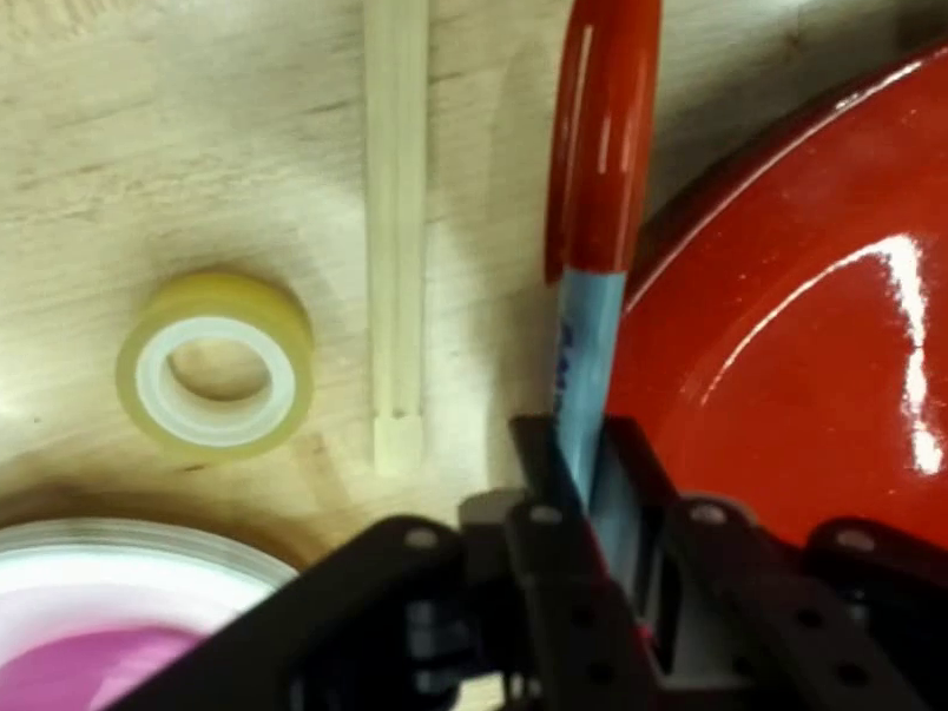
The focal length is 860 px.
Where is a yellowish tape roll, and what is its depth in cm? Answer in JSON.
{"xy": [214, 304], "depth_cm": 19.3}
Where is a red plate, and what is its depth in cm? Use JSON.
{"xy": [895, 363], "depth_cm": 22.3}
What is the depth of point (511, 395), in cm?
22.7
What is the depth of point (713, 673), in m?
0.104
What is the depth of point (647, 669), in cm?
8.8
